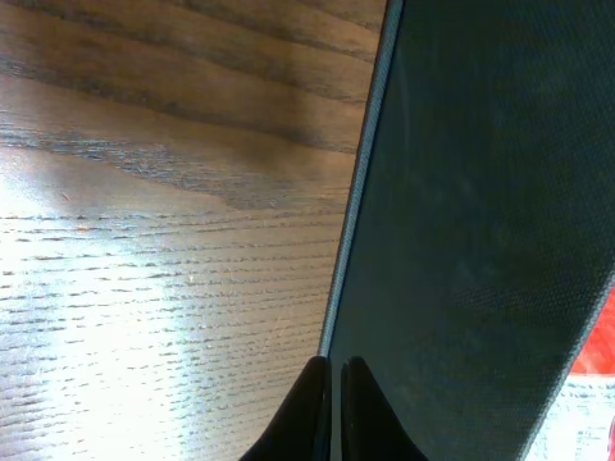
- distance from camera to the surface at <405, 369>: 11.2 centimeters
- direct distance the surface at <17, 429>–the surface at <581, 218>: 15.7 centimeters
- closer to camera (the surface at <17, 429> vs the surface at <436, 42>): the surface at <436, 42>
- depth to the surface at <581, 218>: 7.1 centimeters
- viewer distance to the surface at <247, 159>: 11.9 centimeters
- the surface at <450, 296> depth value: 9.7 centimeters
- the surface at <37, 129> distance from viewpoint: 9.6 centimeters
